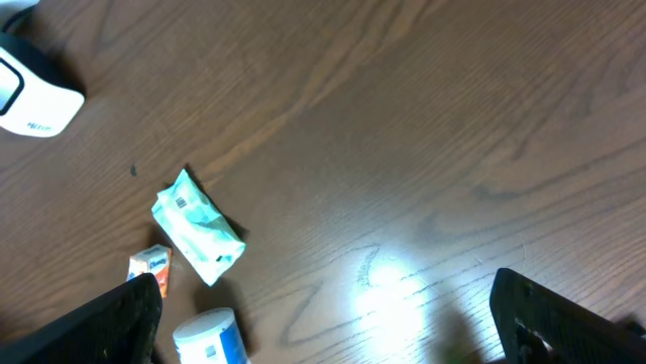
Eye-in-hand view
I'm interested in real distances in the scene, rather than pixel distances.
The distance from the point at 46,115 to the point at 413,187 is 47.6 centimetres.
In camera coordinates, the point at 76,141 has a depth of 46.2 centimetres.
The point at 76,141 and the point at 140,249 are 17.9 centimetres apart.
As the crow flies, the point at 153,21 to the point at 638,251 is 60.5 centimetres.
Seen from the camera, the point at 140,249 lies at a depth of 46.2 centimetres.
